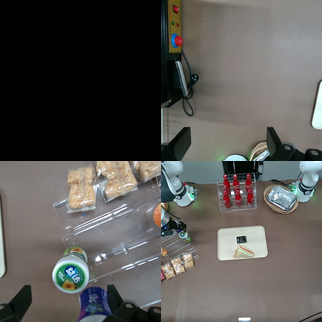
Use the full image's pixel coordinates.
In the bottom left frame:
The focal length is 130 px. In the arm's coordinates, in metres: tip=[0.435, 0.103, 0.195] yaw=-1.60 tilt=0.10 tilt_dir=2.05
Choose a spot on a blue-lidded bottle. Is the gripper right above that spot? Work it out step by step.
Blue-lidded bottle: pixel (94, 302)
Going straight down, the gripper lands at: (74, 274)
Error right in the image ≈ 0.030 m
Error up in the image ≈ -0.033 m
Image right, in the arm's axes = (cos(yaw), sin(yaw)) = (cos(-1.60), sin(-1.60)) = (-0.029, -1.000)
Image up, in the arm's axes = (-sin(yaw), cos(yaw)) = (1.000, -0.029)
Move = error right × image right + error up × image up = 0.030 × (-0.029, -1.000) + (-0.033) × (1.000, -0.029) = (-0.034, -0.029) m
Goal = tip + move = (0.435, 0.103) + (-0.034, -0.029) = (0.401, 0.074) m
Distance to move = √((-0.034)² + (-0.029)²) = 0.045 m
Lined up (within 0.02 m)? 0.045 ≥ 0.02, so no
